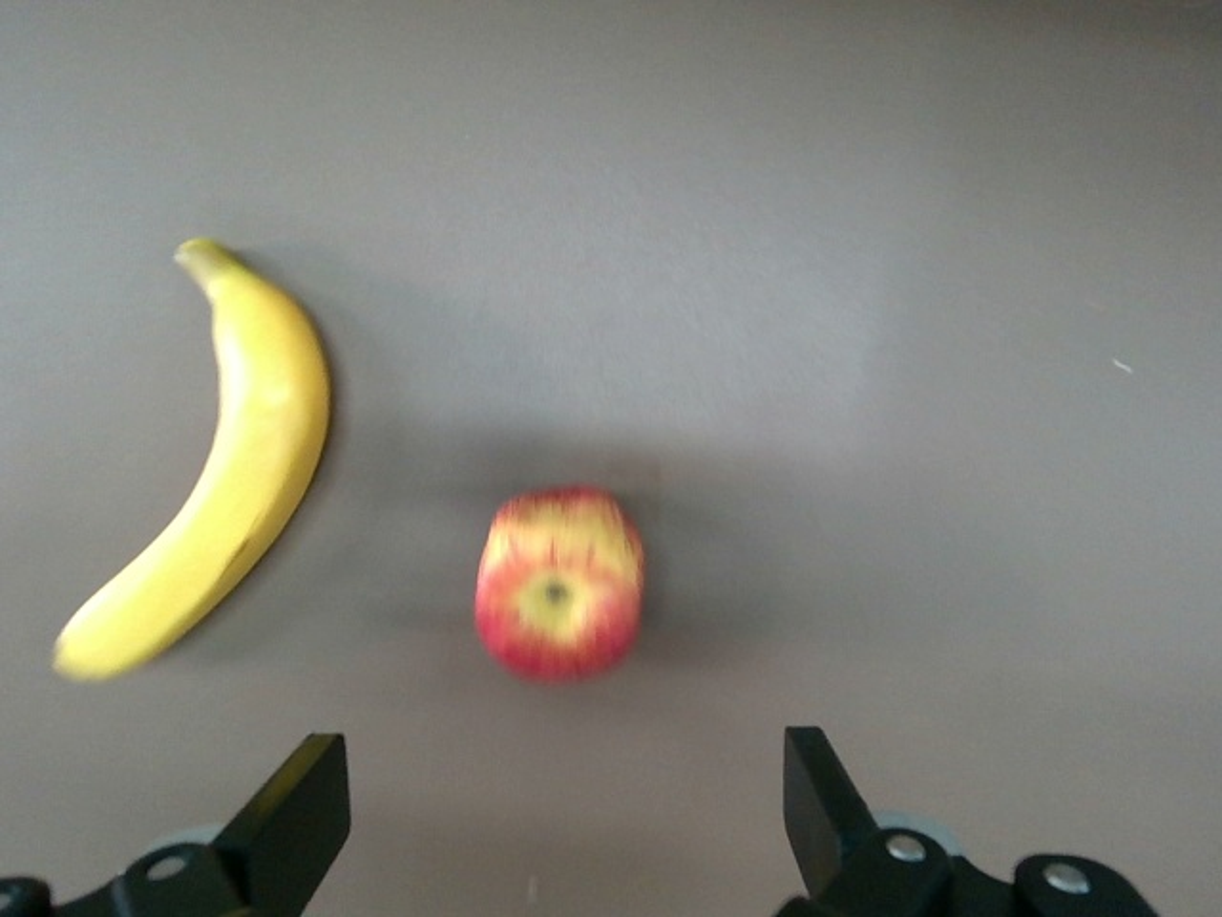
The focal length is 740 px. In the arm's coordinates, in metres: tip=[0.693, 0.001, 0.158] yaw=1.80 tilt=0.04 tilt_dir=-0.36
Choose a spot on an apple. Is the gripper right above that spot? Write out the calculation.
Apple: at (562, 564)
Where the gripper would land: (597, 588)
Offset right in the image ≈ -0.013 m
Offset up in the image ≈ 0.009 m
Image right, in the arm's axes = (cos(yaw), sin(yaw)) = (cos(1.80), sin(1.80)) = (-0.227, 0.974)
Image up, in the arm's axes = (-sin(yaw), cos(yaw)) = (-0.974, -0.227)
Move = offset right · image right + offset up · image up = -0.013 · (-0.227, 0.974) + 0.009 · (-0.974, -0.227) = (-0.006, -0.015) m
Target = tip + move = (0.693, 0.001) + (-0.006, -0.015) = (0.687, -0.014) m
Length of the move = √((-0.006)² + (-0.015)²) = 0.016 m
Lined up (within 0.02 m)? 0.016 < 0.02, so yes
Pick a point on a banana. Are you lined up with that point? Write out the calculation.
Banana: at (273, 415)
Where the gripper would land: (597, 588)
Offset right in the image ≈ -0.130 m
Offset up in the image ≈ 0.068 m
Image right, in the arm's axes = (cos(yaw), sin(yaw)) = (cos(1.80), sin(1.80)) = (-0.227, 0.974)
Image up, in the arm's axes = (-sin(yaw), cos(yaw)) = (-0.974, -0.227)
Move = offset right · image right + offset up · image up = -0.130 · (-0.227, 0.974) + 0.068 · (-0.974, -0.227) = (-0.037, -0.142) m
Target = tip + move = (0.693, 0.001) + (-0.037, -0.142) = (0.656, -0.141) m
Length of the move = √((-0.037)² + (-0.142)²) = 0.147 m
Lined up (within 0.02 m)? 0.147 ≥ 0.02, so no
